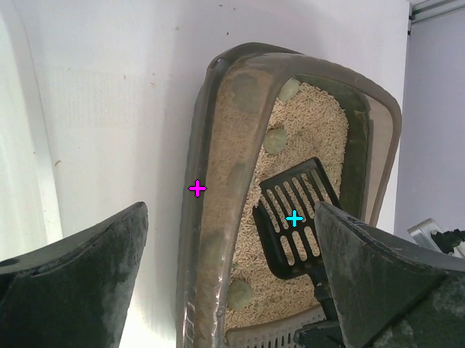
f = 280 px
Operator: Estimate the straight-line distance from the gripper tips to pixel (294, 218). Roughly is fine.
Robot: 187 mm
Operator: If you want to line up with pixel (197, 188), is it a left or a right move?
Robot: left
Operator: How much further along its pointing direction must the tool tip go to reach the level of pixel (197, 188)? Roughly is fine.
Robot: 63 mm
